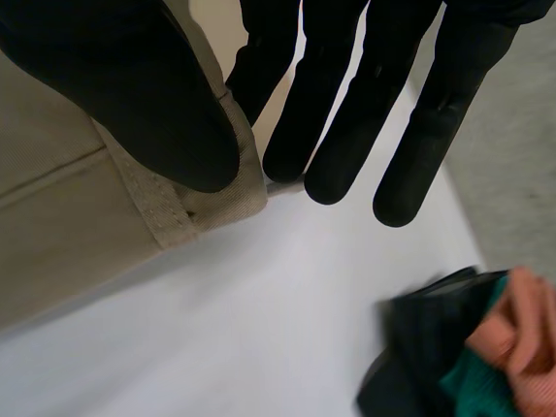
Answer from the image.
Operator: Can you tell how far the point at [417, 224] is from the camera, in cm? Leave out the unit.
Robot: 48.5
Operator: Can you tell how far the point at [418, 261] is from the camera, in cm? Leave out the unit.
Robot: 45.2
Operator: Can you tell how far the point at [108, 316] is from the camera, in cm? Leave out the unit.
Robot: 17.9
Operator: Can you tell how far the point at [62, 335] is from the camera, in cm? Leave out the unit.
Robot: 16.3
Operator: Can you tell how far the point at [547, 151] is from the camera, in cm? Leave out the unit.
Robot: 57.4
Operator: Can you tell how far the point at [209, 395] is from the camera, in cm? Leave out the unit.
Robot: 20.4
